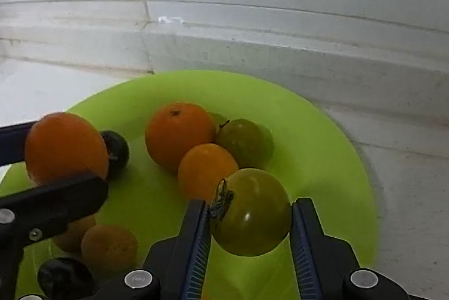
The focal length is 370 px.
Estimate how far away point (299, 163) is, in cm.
20.0
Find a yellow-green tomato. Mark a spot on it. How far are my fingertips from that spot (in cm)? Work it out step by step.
Where the fingertips would meet: pixel (252, 211), depth ≈ 12.9 cm
Yellow-green tomato: pixel (252, 211), depth ≈ 10.9 cm
Ahead = object depth − fingertip depth = 10.9 − 12.9 = -2.0 cm
Right of the fingertips ≈ 0.0 cm
Down from the fingertips ≈ -0.6 cm
Straight-line distance = √(ahead² + right² + down²) = √((-2.0)² + 0.0² + (-0.6)²) = 2.1 cm
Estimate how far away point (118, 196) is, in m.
0.20
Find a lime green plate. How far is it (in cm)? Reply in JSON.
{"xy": [334, 154], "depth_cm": 19.7}
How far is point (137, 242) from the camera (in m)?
0.18
